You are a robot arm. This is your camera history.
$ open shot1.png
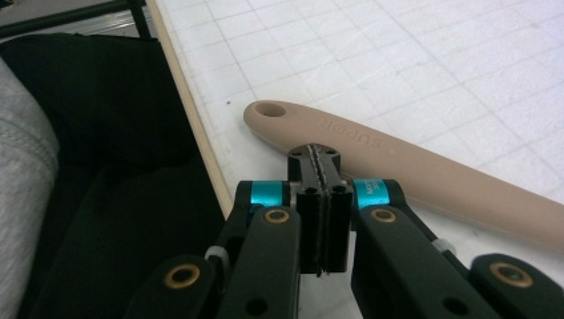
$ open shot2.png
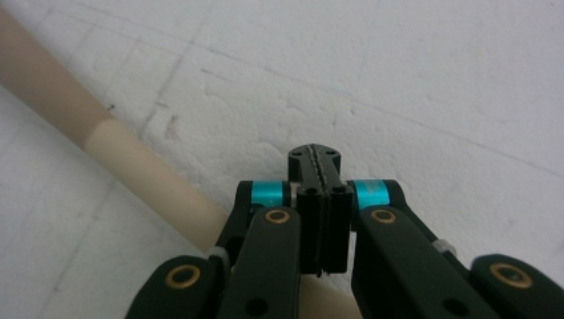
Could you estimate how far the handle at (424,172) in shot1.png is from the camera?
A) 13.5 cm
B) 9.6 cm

B

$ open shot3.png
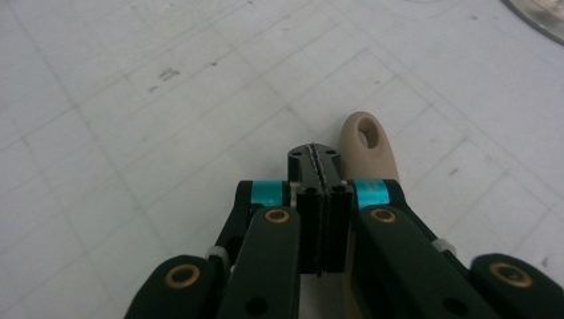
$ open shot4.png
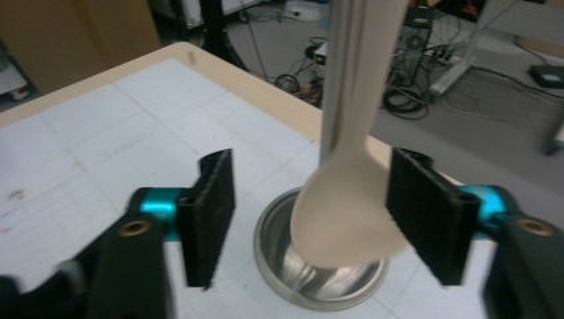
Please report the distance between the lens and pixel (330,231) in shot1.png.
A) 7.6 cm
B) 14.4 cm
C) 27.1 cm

A

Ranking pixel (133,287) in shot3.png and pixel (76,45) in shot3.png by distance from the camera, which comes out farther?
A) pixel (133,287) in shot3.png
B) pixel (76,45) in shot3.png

B

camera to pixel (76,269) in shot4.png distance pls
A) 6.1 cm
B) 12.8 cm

A

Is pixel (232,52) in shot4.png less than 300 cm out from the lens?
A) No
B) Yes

B

